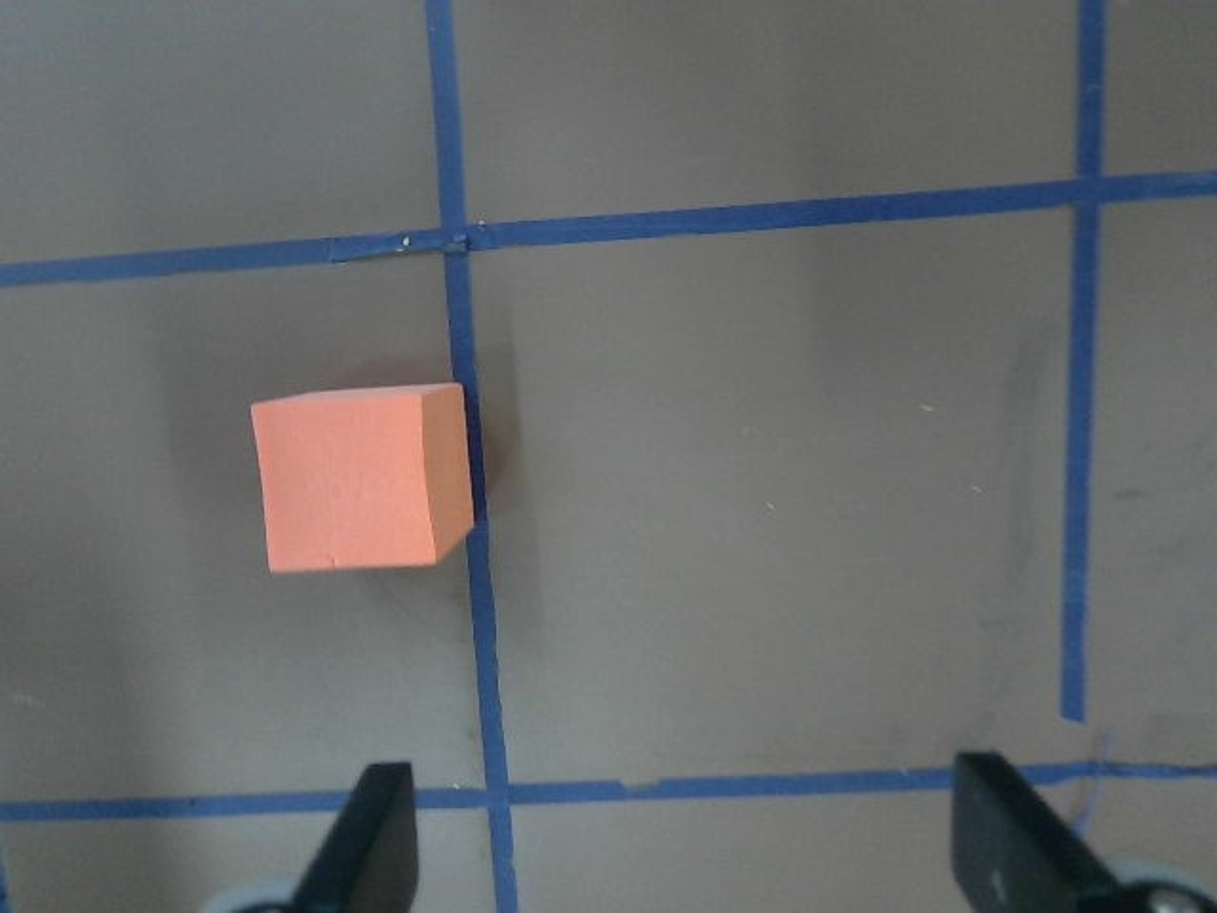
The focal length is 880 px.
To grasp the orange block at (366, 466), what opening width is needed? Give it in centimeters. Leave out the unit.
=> 7.6
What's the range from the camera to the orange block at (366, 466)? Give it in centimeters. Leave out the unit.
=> 30.2
